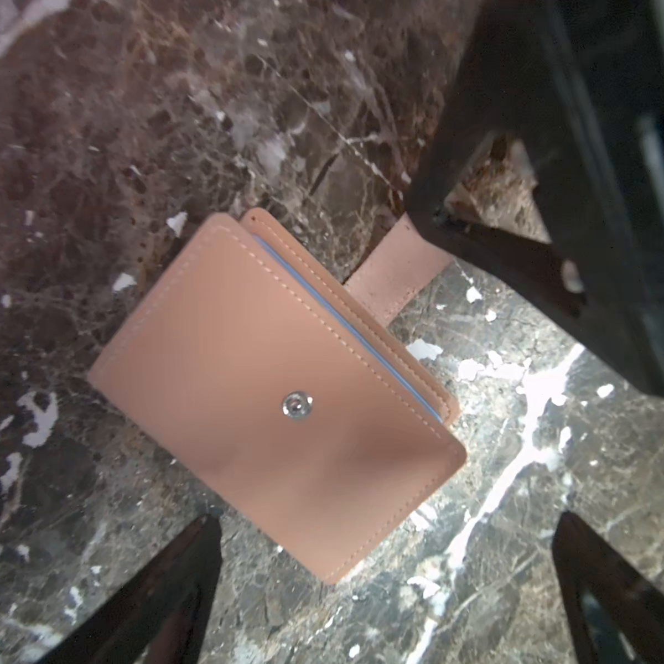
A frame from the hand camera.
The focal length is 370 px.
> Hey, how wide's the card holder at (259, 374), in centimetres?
10.4
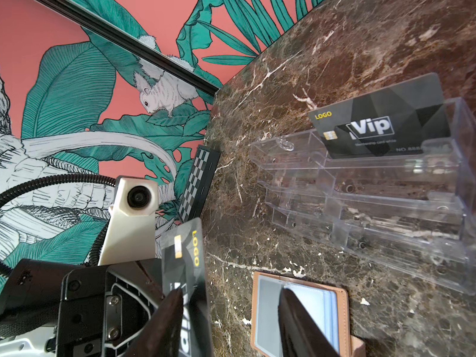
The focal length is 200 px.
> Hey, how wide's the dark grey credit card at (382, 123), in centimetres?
5.1
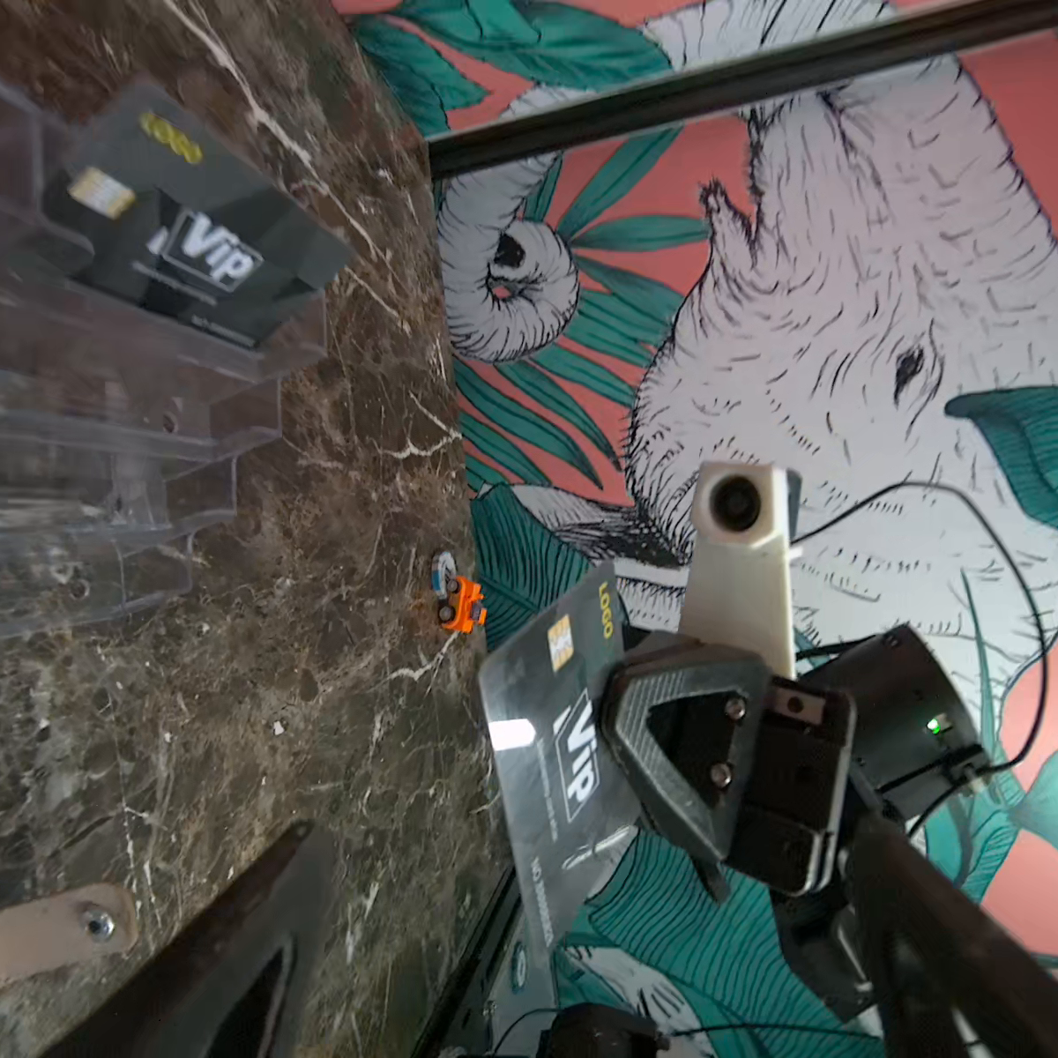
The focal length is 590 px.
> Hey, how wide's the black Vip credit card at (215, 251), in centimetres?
5.0
